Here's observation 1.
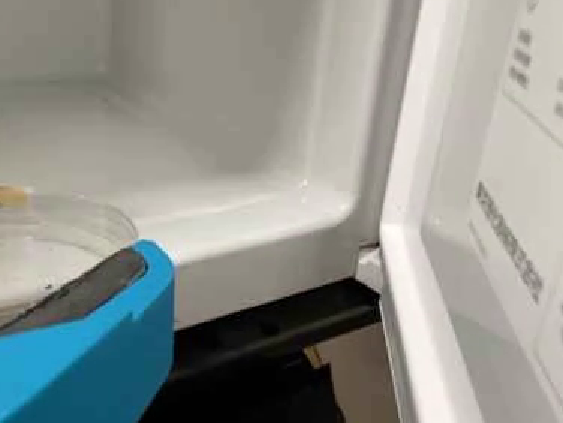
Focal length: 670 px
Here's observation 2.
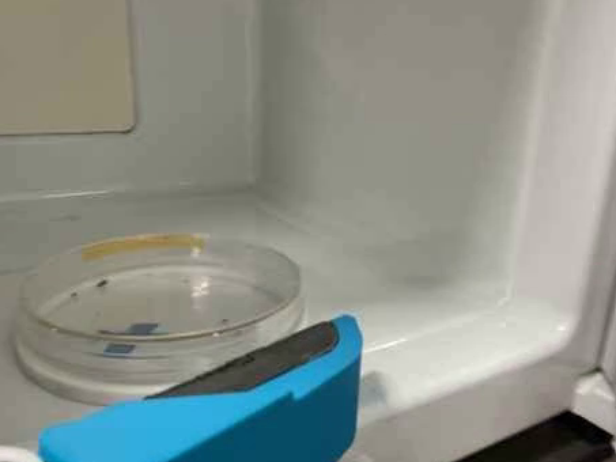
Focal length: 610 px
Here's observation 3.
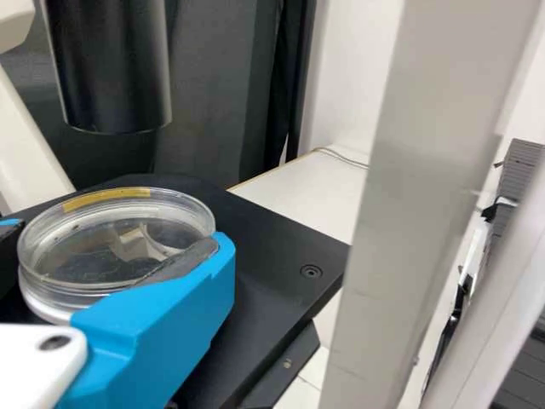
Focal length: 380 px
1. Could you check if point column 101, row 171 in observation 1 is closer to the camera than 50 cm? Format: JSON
{"estimate": true}
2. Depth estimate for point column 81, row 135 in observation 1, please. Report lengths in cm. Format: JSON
{"estimate_cm": 36.3}
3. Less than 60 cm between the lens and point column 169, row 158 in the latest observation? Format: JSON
{"estimate": false}
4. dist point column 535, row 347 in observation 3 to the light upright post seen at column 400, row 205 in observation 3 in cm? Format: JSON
{"estimate_cm": 17.5}
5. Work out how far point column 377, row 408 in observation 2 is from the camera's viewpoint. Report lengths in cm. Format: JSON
{"estimate_cm": 17.9}
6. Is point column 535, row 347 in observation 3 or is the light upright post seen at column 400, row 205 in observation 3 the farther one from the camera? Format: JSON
{"estimate": "point column 535, row 347 in observation 3"}
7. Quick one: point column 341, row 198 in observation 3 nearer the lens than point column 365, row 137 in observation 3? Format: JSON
{"estimate": true}
